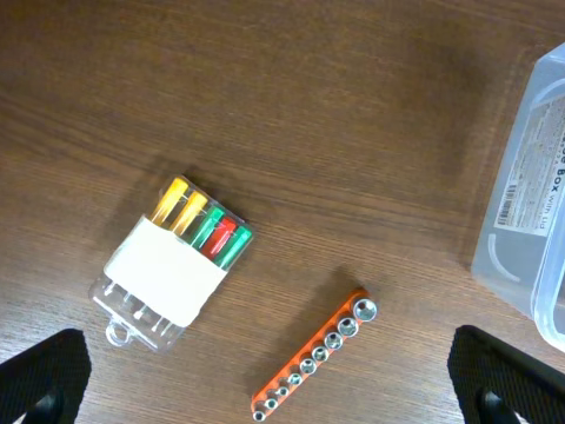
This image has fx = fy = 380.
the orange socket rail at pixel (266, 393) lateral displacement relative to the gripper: Left: 0.4 cm
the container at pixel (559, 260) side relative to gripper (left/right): Right
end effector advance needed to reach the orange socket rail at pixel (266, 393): 11.9 cm
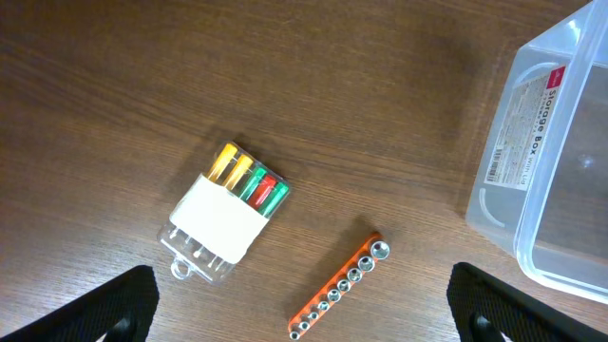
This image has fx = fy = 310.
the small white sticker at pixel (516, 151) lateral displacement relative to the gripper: Right: 14.7 cm
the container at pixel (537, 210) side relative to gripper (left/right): Right
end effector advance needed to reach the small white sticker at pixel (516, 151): 12.7 cm
